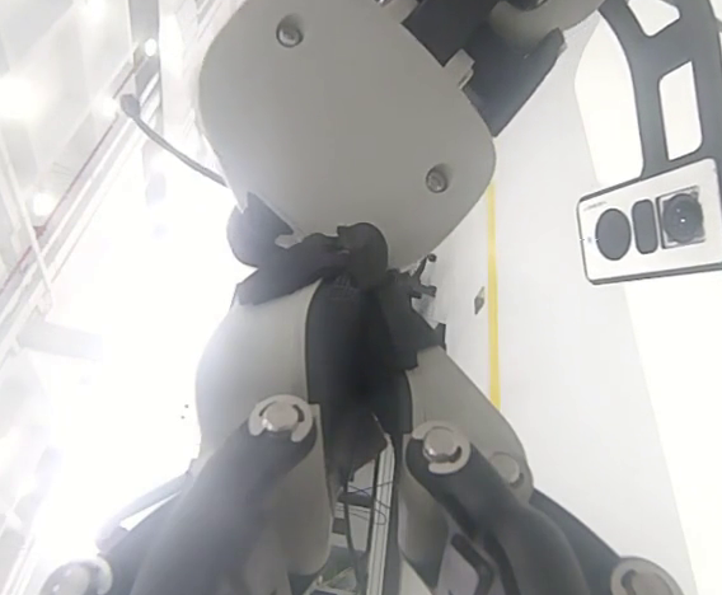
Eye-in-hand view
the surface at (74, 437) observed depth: 6.27 metres
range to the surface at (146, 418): 6.23 metres
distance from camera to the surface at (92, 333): 6.18 metres
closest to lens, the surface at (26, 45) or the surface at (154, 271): The surface at (26, 45)
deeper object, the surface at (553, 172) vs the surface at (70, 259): The surface at (70, 259)
